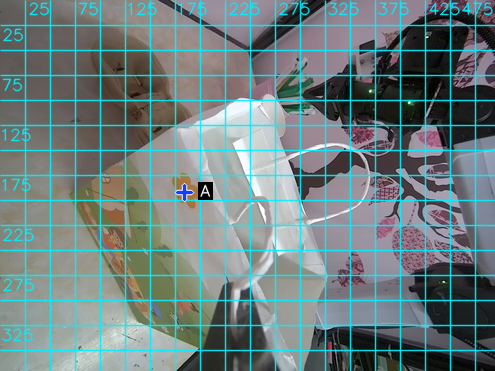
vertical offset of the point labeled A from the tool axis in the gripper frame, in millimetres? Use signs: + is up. 14
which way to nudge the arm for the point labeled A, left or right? left
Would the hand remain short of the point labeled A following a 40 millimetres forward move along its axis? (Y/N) Y
